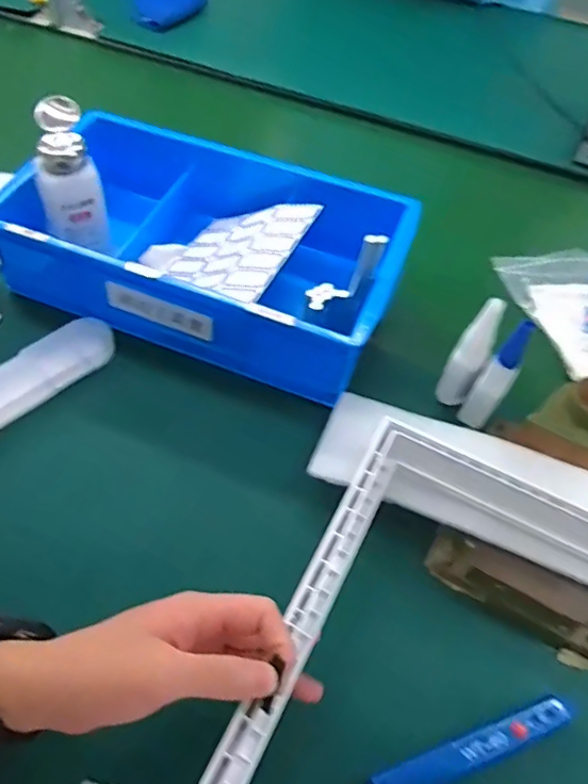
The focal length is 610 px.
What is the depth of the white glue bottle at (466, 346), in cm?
49.4
